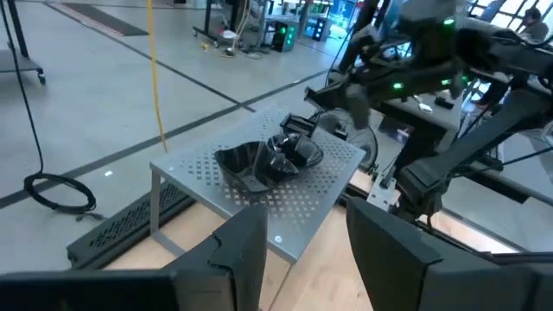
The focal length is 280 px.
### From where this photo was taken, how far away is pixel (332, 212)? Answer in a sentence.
That's 0.62 m.

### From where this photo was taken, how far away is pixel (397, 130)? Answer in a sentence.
That's 3.02 m.

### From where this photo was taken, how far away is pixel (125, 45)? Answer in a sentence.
That's 3.41 m.

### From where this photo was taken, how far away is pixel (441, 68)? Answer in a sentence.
That's 0.37 m.

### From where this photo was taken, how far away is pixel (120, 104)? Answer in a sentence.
That's 2.32 m.

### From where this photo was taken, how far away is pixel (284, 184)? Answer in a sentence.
That's 0.41 m.

